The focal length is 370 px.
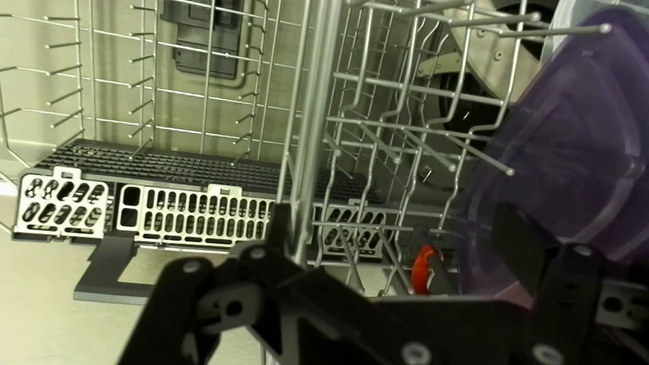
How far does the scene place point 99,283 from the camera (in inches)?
15.22

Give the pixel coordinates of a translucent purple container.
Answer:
[573,127]

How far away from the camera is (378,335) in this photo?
0.242 ft

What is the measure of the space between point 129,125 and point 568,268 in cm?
64.4

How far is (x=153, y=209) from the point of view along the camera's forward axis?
0.452m

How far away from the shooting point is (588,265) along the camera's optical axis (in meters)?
0.109

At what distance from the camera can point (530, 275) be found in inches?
5.27

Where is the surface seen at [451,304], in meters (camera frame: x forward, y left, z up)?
(0.096, -0.032, -0.031)

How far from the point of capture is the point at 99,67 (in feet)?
1.857

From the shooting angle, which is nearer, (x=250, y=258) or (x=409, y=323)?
(x=409, y=323)

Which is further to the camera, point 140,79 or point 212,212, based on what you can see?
point 140,79

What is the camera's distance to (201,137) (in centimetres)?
62.3

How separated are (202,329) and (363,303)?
0.126 feet

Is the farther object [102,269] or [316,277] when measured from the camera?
[102,269]

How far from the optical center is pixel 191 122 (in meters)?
0.625

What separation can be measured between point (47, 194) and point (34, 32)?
27.4 cm

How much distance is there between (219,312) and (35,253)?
0.604 meters

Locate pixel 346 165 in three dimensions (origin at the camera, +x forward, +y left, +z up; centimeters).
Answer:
(67.7, -3.6, 3.3)
